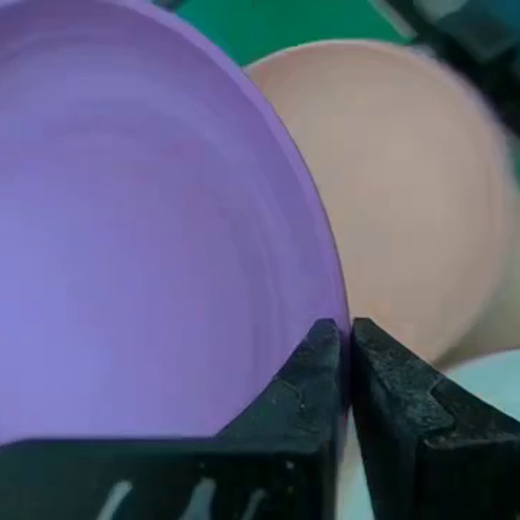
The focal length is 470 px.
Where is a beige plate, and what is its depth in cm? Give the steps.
Pixel: (392, 127)
Edge pixels: (349, 41), (470, 325)
Size in the image = √((470 − 349)² + (325 − 41)²) = 309 px
Real size ≈ 16.2 cm
Depth = focal length × real size / size in the image = 470 × 16.2 / 309 = 24.6 cm
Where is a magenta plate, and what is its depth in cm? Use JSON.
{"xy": [90, 279], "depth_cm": 15.4}
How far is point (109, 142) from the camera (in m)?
0.145
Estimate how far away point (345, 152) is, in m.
0.272
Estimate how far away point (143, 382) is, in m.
0.150
